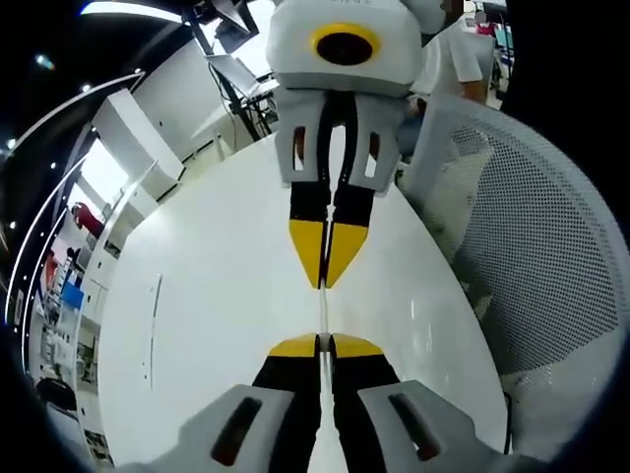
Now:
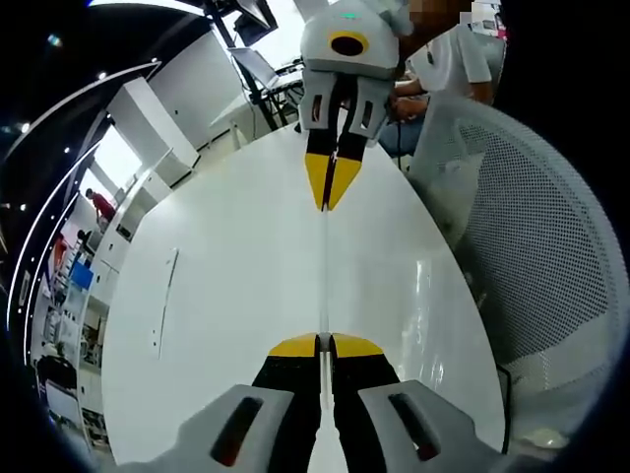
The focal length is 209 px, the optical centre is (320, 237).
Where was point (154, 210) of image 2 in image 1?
[141, 225]
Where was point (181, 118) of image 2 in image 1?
[165, 130]
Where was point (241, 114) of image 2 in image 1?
[223, 125]
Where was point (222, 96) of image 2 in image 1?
[205, 106]
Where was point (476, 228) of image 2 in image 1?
[475, 236]
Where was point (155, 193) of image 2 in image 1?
[141, 208]
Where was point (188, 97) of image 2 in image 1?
[171, 108]
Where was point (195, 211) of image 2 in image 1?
[179, 229]
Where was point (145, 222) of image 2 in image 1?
[132, 238]
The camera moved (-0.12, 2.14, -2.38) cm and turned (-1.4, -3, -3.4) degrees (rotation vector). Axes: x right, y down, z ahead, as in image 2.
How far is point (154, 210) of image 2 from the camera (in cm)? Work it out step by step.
In image 1: (141, 225)
Lens distortion: too large to triangulate
Depth by eye ≈ 86.1 cm
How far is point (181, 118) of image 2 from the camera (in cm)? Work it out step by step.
In image 1: (165, 130)
Lens distortion: too large to triangulate
Depth by eye ≈ 351.9 cm
